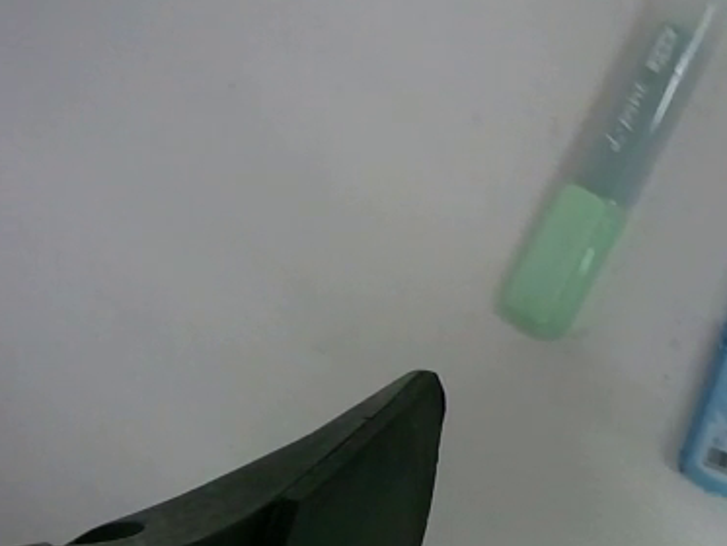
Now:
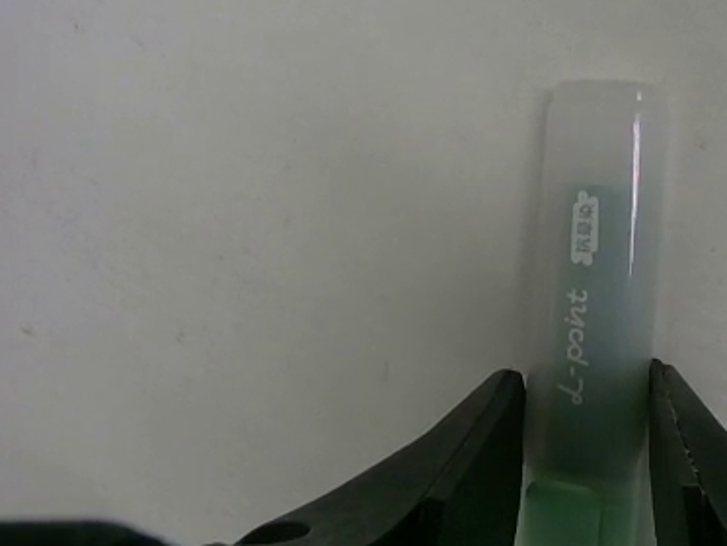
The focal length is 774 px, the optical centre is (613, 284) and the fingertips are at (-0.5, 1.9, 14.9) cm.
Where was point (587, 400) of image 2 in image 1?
[622, 151]
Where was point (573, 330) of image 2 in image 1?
[630, 106]
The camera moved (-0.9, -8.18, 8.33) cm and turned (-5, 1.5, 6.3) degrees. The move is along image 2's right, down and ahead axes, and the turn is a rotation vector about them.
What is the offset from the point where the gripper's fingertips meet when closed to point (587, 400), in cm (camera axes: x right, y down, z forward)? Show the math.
Match in image 1: (622, 151)
Lens distortion: small
Corrected for the turn = (622, 151) rotated by (5, -1.5, -6.3) degrees = (583, 81)
Parallax in y = 81 - 400 = -319 px
Pixels from centre = 81 - 284 = -203 px
Depth = (focal length * move down - pixels from centre * move ahead) / parallax = (774 * (-8.18) - (-203) * 8.33) / (-319) = (-6331.32 - (-1690.99)) / (-319) = -4640.33 / (-319) = 14.5 cm
Right of the camera = (x - centre x) * depth / focal length = (587 - 613) * 14.5 / 774 = -0.5 cm
Down from the camera = (y - centre y) * depth / focal length = (400 - 284) * 14.5 / 774 = 2.2 cm
Offset = (right, down, depth) - fingertips = (-0.5, 2.2, 14.5) - (-0.5, 1.9, 14.9) = (0.0, 0.3, -0.4) cm
Between the fingers? yes
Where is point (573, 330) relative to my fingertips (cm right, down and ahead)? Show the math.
Match in image 1: (630, 106)
Lens distortion: small
Corrected for the turn = (630, 106) rotated by (5, -1.5, -6.3) degrees = (586, 34)
Parallax in y = 34 - 330 = -296 px
Pixels from centre = 34 - 284 = -250 px
Depth = (focal length * move down - pixels from centre * move ahead) / parallax = (774 * (-8.18) - (-250) * 8.33) / (-296) = (-6331.32 - (-2082.5)) / (-296) = -4248.82 / (-296) = 14.4 cm
Right of the camera = (x - centre x) * depth / focal length = (573 - 613) * 14.4 / 774 = -0.7 cm
Down from the camera = (y - centre y) * depth / focal length = (330 - 284) * 14.4 / 774 = 0.9 cm
Offset = (right, down, depth) - fingertips = (-0.7, 0.9, 14.4) - (-0.5, 1.9, 14.9) = (-0.2, -1.0, -0.5) cm
Between the fingers? maybe
